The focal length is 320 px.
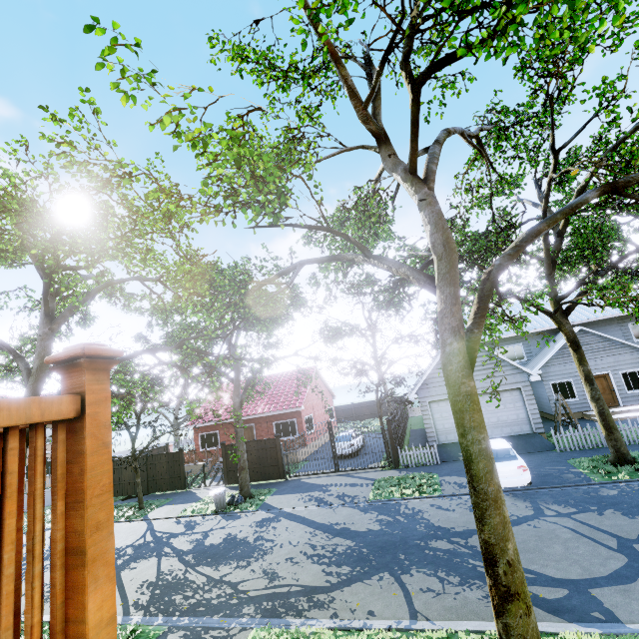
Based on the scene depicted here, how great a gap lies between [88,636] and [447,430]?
20259mm

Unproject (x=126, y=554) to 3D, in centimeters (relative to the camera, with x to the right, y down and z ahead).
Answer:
(-751, 914, 1242)

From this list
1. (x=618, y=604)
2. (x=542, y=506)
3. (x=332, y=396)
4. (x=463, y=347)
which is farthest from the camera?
(x=332, y=396)

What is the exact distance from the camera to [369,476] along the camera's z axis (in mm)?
16641

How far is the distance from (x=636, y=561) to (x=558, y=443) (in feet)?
35.0

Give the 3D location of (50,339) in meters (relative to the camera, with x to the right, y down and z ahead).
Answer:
(-8.46, 0.64, 10.05)

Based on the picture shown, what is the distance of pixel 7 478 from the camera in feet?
2.62

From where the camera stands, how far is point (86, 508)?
92 centimetres

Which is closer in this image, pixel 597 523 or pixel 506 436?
pixel 597 523

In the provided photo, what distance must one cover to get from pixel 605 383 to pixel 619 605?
64.4 feet

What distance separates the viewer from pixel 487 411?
18.1m

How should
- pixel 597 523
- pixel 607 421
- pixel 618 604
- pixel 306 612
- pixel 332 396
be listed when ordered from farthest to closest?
pixel 332 396, pixel 607 421, pixel 597 523, pixel 306 612, pixel 618 604

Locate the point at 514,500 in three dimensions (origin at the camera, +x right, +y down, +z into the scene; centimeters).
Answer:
(685, 636, 1122)

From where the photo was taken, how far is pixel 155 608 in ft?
28.1

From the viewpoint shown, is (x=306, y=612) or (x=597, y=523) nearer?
(x=306, y=612)

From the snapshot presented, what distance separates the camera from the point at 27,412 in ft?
2.78

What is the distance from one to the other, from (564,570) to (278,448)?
573 inches

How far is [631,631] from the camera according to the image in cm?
543

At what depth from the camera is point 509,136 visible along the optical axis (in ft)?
36.7

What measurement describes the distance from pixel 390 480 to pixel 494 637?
958cm

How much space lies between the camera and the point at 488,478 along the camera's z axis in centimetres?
479

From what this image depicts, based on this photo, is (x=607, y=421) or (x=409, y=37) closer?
(x=409, y=37)

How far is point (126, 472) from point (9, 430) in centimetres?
2683
